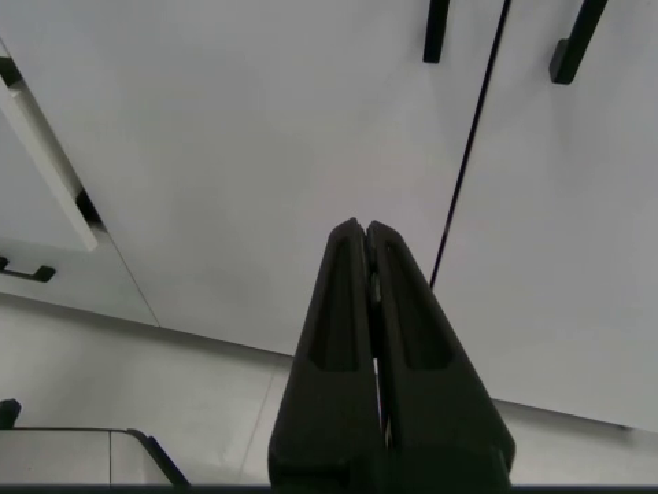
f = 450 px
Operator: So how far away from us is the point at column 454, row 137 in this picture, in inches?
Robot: 12.7 inches
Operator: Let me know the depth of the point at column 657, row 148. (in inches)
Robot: 11.5 inches
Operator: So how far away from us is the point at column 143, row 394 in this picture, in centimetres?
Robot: 73.9 centimetres
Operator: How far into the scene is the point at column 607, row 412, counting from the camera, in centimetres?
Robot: 56.7 centimetres
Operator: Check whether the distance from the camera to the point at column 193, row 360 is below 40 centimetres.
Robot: No
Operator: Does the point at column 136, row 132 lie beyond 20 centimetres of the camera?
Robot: Yes
